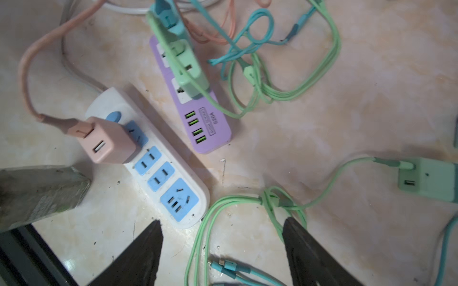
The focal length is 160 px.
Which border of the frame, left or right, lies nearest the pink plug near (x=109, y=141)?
Left
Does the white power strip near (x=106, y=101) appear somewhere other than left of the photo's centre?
No
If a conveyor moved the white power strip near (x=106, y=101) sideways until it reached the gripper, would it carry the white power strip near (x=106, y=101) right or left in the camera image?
Right
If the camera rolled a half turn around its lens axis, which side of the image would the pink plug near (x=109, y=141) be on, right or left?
Right
